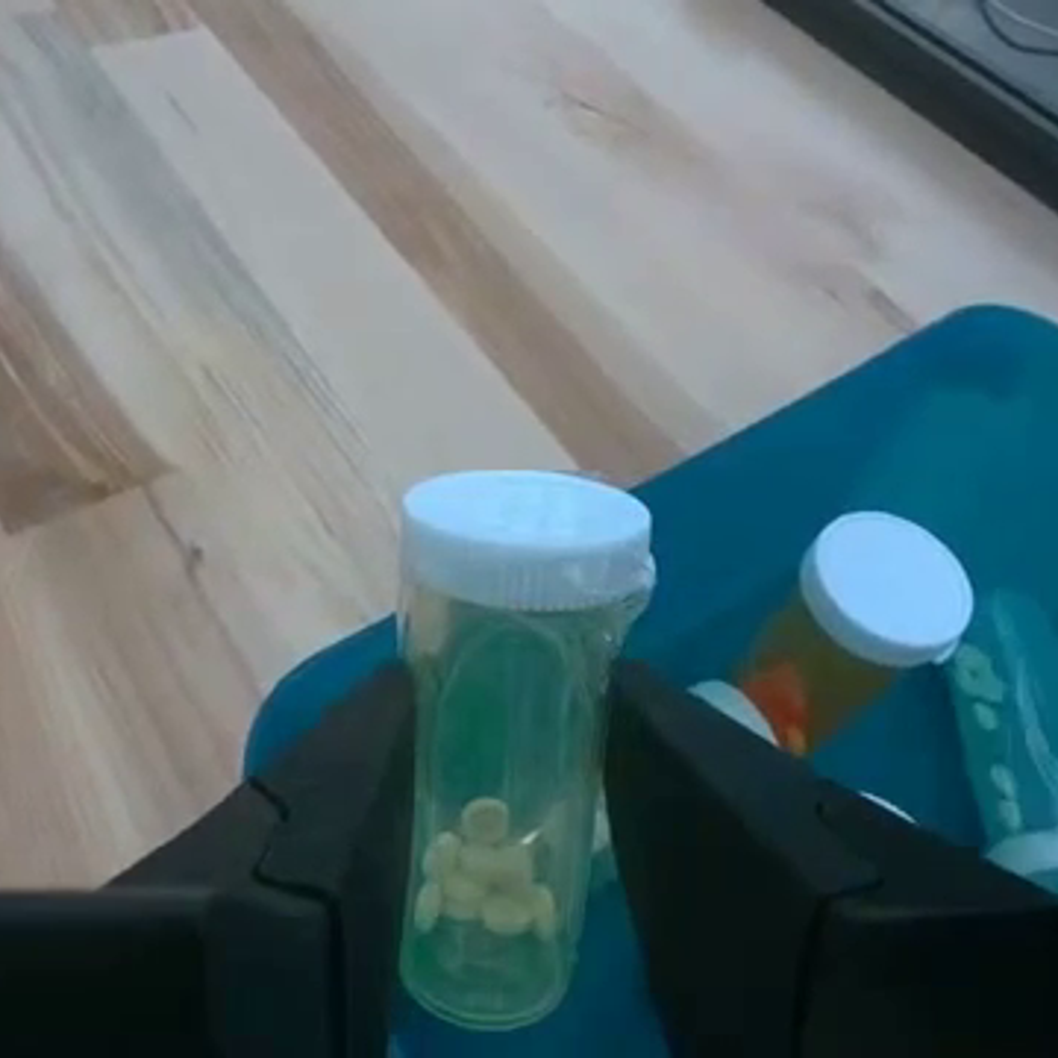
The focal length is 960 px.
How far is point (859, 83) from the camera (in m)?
0.38
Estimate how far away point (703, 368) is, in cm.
27.1
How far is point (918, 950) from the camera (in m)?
0.05
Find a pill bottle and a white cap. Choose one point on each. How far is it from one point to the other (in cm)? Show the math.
Pill bottle: at (868, 621), depth ≈ 15.0 cm
White cap: at (521, 539), depth ≈ 9.4 cm
Difference in the image plane ≈ 6.2 cm
Depth difference = 15.0 − 9.4 = 5.6 cm
Distance = √(difference in the image plane² + depth difference²) = √(6.2² + 5.6²) = 8.4 cm
